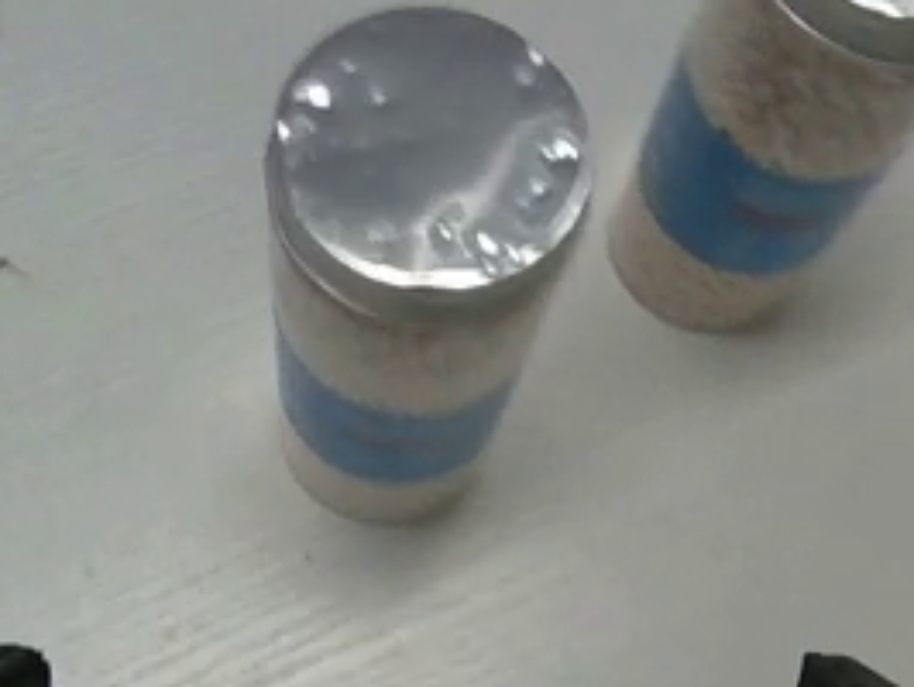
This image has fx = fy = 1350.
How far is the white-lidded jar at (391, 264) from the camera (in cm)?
24.8
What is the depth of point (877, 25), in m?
0.263
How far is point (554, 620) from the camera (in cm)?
37.1
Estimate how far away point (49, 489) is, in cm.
36.6
